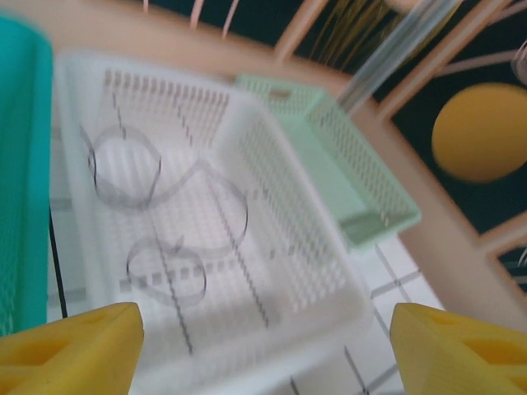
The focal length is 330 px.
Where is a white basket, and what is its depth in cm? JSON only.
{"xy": [196, 199], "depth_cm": 42.9}
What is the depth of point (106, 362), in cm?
7.6
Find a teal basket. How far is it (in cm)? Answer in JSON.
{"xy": [361, 192], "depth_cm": 66.1}
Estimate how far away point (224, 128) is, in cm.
49.7
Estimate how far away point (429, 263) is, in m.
0.67
